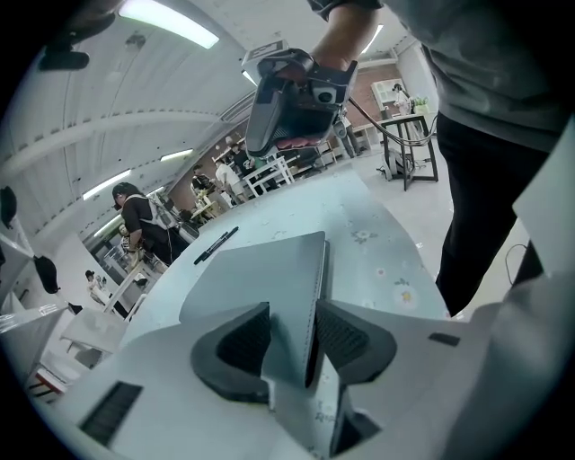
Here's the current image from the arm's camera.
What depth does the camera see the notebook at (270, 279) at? roughly 5.5 in
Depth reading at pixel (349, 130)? roughly 109.0 in
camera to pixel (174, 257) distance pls roughly 45.1 in
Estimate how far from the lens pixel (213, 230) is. roughly 21.3 in
